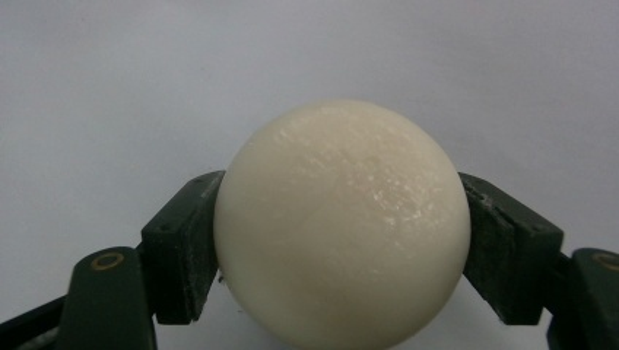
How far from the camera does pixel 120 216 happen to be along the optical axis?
145 millimetres

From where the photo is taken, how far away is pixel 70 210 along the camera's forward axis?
14.8 centimetres

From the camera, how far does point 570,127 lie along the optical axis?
13.0cm

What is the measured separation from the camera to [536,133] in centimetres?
13.1

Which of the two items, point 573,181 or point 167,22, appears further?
point 167,22

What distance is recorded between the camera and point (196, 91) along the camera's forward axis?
0.147m

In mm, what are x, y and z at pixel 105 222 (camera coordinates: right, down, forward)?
(-94, 22, 145)

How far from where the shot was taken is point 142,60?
0.152 meters

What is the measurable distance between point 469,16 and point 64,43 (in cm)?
19.4

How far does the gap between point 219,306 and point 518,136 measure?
0.479ft

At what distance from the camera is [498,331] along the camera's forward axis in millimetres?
124

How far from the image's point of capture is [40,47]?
159 mm

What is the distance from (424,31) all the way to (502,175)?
0.233ft

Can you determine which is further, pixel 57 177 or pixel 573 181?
pixel 57 177

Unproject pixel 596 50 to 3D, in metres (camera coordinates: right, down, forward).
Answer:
(0.121, -0.053, 0.132)

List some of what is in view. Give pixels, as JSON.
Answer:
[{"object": "cream-white ball", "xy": [343, 222]}]

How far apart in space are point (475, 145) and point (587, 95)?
0.050 meters
